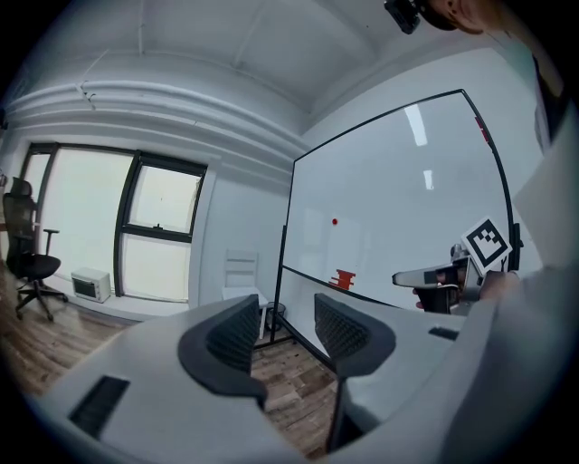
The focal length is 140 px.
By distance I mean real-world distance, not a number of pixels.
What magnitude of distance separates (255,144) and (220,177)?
540mm

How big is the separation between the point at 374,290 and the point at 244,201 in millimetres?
1451

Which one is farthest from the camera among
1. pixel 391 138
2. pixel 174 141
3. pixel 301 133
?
pixel 301 133

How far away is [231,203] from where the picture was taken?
142.2 centimetres

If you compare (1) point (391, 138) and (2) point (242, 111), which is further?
(2) point (242, 111)

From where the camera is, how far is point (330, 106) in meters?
1.396

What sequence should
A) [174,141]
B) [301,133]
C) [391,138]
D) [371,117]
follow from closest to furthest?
[391,138] < [371,117] < [174,141] < [301,133]

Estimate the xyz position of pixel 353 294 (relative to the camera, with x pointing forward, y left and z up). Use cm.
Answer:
(56.5, -29.6, -30.5)

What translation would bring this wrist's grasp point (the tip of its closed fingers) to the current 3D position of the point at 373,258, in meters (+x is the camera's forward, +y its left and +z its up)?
(0.415, -0.350, -0.073)

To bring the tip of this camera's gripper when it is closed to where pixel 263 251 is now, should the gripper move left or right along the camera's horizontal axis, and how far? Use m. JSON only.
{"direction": "left", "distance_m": 0.315}

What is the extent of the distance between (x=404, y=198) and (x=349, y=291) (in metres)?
0.472

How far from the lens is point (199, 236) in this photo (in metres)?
1.225

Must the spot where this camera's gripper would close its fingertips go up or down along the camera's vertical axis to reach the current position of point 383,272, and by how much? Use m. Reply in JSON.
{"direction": "down", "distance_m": 0.122}

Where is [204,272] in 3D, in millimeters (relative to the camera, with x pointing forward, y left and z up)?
(1253, 884, -448)

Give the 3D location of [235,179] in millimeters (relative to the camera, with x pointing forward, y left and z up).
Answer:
(1448, 609, 560)

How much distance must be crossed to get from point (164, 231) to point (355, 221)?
181.6 centimetres

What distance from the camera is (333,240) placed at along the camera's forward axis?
71.5 centimetres

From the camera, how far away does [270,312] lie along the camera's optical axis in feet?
4.796

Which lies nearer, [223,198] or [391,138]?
[391,138]

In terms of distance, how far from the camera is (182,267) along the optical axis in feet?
4.369

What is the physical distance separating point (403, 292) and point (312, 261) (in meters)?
0.510

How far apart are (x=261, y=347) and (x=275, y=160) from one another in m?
2.060

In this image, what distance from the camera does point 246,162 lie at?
1.510m

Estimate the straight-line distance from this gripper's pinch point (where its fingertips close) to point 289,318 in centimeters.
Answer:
162.0

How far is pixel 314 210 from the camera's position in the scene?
86.8 cm

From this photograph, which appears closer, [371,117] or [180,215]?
[371,117]

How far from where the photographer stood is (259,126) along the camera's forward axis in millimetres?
1088
